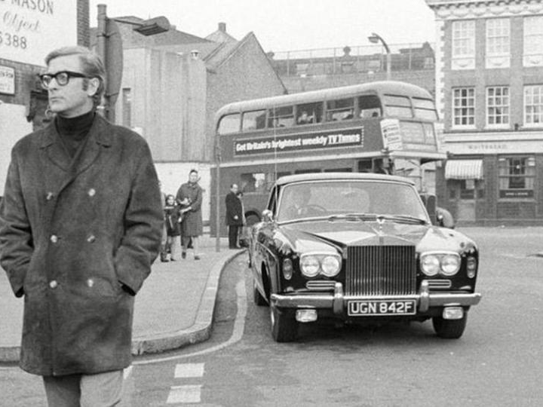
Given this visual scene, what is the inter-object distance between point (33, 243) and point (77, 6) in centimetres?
2059

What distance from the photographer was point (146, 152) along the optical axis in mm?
3644

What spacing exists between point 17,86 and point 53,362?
19.0 meters

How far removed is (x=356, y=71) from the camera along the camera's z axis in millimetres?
73596

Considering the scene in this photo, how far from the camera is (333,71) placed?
74.0 metres

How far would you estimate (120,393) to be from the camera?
358 centimetres

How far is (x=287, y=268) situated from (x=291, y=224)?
4.41ft

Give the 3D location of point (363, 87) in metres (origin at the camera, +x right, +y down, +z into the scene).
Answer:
(2.34, -2.95, 24.31)

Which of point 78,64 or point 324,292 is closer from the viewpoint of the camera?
point 78,64

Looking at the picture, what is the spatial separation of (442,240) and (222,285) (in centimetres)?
625

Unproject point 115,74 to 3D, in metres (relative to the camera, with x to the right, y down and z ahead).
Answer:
(-1.43, -1.18, 8.73)

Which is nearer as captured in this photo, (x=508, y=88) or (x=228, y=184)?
(x=228, y=184)

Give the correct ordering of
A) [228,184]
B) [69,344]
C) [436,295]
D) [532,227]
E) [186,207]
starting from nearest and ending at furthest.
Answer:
[69,344]
[436,295]
[186,207]
[228,184]
[532,227]

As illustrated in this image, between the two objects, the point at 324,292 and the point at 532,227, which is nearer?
the point at 324,292

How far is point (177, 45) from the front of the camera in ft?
211

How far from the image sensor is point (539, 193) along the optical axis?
44.5 m

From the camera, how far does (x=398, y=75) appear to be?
229 ft

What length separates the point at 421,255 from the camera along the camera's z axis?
329 inches

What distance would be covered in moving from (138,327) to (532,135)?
1519 inches

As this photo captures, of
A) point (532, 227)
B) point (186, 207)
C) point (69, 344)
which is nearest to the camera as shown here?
point (69, 344)

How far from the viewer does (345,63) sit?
7451cm

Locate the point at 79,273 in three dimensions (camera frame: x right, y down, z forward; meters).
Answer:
(-0.69, 0.25, 3.44)

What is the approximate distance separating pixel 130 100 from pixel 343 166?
95.0ft
